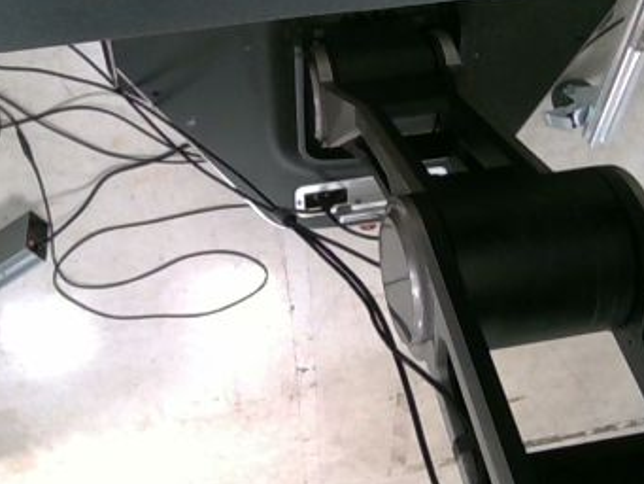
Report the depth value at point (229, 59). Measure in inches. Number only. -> 32.0
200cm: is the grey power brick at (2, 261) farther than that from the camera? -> No.
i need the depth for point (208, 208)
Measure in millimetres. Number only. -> 1087
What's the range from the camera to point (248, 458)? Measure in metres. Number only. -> 1.563
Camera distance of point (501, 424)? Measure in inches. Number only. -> 16.0
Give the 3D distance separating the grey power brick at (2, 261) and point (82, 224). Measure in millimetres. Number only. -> 126
